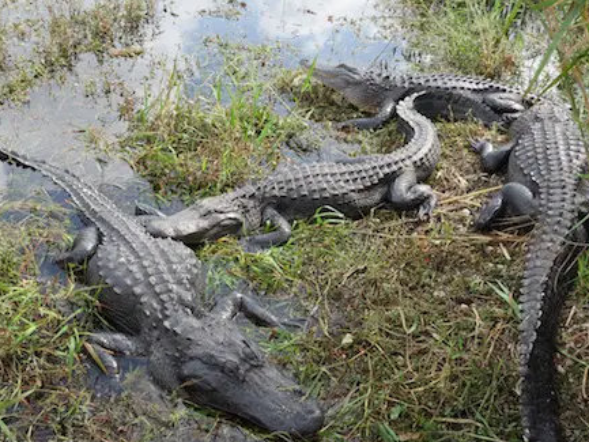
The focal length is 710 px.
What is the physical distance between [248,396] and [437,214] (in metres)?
2.25

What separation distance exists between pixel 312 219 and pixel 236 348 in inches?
65.1

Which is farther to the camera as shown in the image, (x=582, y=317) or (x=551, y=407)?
(x=582, y=317)

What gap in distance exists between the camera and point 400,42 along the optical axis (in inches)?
306

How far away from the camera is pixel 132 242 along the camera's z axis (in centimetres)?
436

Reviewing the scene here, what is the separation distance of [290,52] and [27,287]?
166 inches

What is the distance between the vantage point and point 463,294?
14.3 feet

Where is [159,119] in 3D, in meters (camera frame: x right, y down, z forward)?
(-1.09, -0.83, 5.71)

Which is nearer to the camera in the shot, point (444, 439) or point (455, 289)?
point (444, 439)

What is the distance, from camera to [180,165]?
17.7 ft

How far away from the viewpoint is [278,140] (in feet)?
19.2

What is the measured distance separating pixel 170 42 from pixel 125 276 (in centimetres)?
377

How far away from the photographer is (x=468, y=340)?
4010 millimetres

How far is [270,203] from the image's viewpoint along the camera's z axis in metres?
5.10

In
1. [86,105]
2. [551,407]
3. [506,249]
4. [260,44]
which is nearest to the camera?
[551,407]

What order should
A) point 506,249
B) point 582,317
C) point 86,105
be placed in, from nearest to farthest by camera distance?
1. point 582,317
2. point 506,249
3. point 86,105

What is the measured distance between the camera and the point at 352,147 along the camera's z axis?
614 centimetres

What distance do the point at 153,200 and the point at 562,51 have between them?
123 inches

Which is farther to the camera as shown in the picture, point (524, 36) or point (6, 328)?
point (524, 36)

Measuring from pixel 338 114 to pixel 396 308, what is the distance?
2828mm

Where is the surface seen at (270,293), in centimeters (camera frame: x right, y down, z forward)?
(-16, 46, 448)

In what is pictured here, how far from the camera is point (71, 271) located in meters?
4.29

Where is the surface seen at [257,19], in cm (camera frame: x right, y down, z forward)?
(-41, -223, 784)
